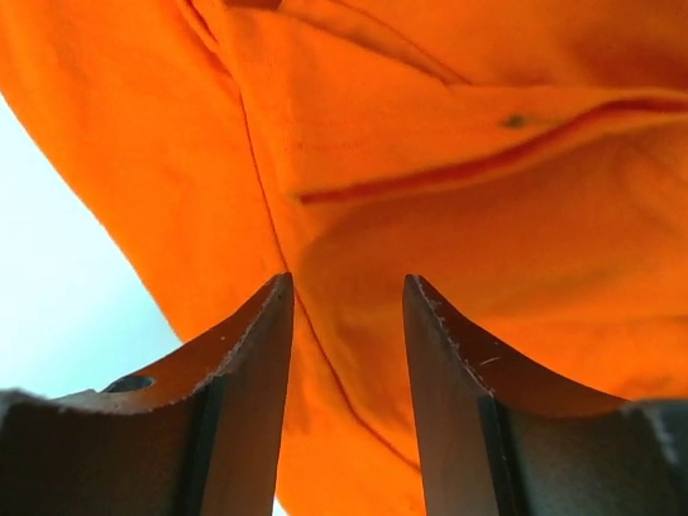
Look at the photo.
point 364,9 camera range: 5.7 inches
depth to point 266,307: 4.8 inches
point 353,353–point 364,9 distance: 4.4 inches
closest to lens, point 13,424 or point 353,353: Point 13,424
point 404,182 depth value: 6.1 inches
